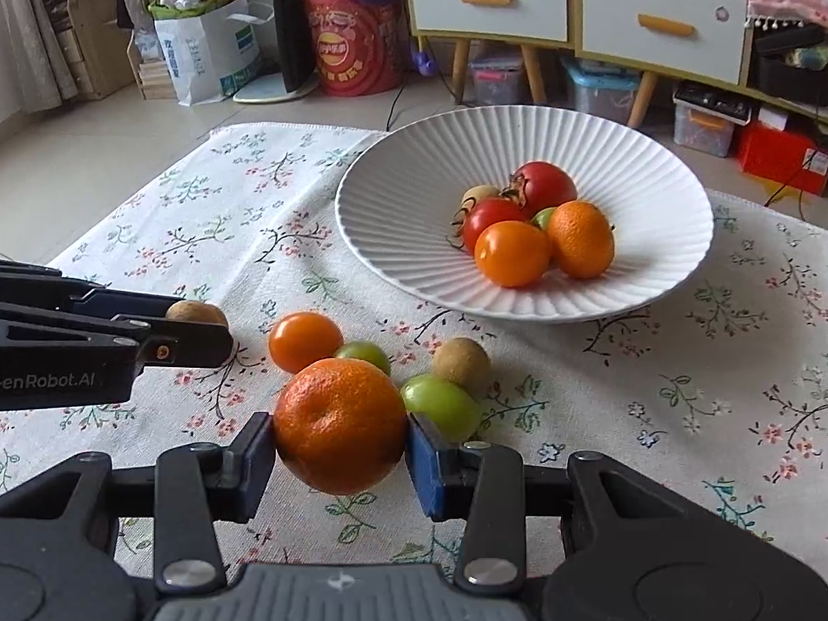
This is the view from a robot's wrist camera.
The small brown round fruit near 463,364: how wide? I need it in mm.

25

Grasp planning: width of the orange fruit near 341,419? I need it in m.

0.035

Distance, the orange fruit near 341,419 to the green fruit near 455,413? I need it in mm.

82

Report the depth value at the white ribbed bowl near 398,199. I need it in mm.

290

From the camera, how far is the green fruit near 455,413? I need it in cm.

19.1

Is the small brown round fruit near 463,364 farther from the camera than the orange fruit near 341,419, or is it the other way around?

small brown round fruit

